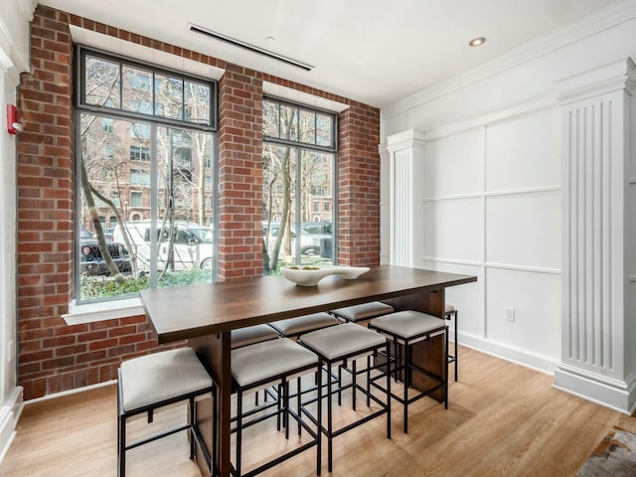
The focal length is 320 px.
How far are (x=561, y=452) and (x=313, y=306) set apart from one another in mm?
1659

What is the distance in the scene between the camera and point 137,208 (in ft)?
9.60

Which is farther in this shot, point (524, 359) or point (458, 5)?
point (524, 359)

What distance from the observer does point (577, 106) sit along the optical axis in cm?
238

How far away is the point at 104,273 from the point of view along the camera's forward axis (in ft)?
9.17

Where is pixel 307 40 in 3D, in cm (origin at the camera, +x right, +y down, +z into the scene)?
(-9, -170, 275)

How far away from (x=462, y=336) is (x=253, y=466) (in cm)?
259

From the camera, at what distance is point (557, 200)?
8.74 feet

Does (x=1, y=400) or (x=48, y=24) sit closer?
(x=1, y=400)

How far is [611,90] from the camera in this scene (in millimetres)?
2207

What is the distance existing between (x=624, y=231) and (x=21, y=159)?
4.21 m

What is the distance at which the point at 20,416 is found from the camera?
2.12m

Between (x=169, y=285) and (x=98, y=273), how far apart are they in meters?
0.58

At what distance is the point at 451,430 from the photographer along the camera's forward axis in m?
2.00

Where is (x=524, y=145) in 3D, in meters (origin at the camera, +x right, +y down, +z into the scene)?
(1.86, -0.84, 2.88)

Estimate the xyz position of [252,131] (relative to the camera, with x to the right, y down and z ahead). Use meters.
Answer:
(-0.66, -1.09, 3.26)

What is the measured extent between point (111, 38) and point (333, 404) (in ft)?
10.9

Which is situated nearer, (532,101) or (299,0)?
(299,0)

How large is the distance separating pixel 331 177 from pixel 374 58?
1.54 meters

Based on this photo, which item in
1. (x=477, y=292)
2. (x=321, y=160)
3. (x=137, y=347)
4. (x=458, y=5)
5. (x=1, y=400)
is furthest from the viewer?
(x=321, y=160)

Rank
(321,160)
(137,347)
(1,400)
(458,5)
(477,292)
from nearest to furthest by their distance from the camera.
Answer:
(1,400), (458,5), (137,347), (477,292), (321,160)

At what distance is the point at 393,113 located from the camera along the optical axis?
4.17 meters

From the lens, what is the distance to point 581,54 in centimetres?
253
